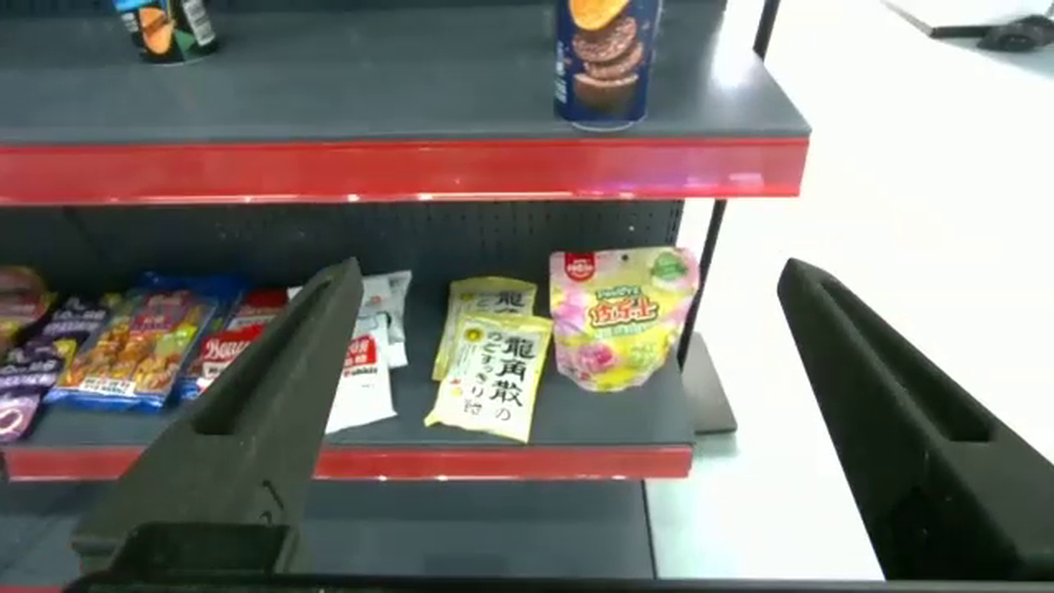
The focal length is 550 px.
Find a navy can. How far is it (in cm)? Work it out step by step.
Location: (608, 60)
Edges: (556, 63), (652, 65)
Size in the image = √((652 − 556)² + (65 − 63)²) = 96 px
True size ≈ 5.9 cm
Depth = focal length × true size ÷ size in the image = 550 × 5.9 ÷ 96 = 33.8 cm
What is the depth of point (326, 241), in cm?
82.1
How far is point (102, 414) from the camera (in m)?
0.704
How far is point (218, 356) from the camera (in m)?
0.717
